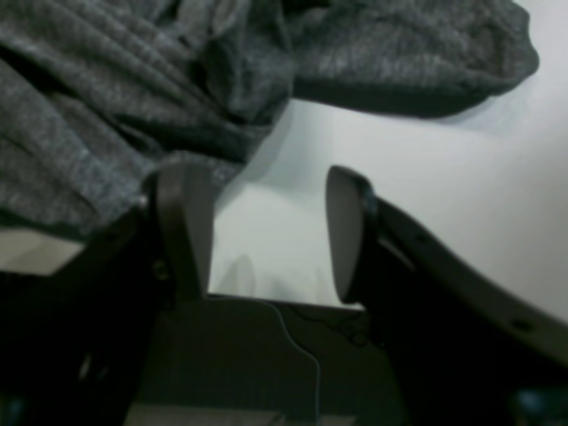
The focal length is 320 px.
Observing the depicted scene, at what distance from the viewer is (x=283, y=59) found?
153 millimetres

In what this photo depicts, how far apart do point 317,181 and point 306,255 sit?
3.9cm

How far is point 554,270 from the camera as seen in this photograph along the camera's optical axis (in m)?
0.20

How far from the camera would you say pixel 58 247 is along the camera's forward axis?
0.14m

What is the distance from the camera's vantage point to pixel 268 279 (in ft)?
0.53

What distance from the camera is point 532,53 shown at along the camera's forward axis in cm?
19.3

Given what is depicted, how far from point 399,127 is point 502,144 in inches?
2.57

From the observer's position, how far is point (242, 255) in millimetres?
161

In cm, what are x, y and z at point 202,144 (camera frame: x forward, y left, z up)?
(15.1, 3.9, 3.2)

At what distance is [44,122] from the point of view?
13.0 centimetres

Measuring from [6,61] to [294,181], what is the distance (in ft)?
0.45

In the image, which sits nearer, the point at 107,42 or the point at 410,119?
the point at 107,42

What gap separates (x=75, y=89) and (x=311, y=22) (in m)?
0.11

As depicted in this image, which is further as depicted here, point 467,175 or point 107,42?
point 467,175

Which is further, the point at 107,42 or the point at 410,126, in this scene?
the point at 410,126

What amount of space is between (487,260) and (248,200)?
140 mm

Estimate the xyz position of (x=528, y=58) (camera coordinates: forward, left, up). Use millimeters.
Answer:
(191, -140, 89)

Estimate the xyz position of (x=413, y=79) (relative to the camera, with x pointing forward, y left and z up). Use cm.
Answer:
(16.8, -6.5, 6.8)

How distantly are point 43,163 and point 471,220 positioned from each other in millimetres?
216

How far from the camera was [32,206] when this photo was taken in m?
0.14

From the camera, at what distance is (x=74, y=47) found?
129 mm
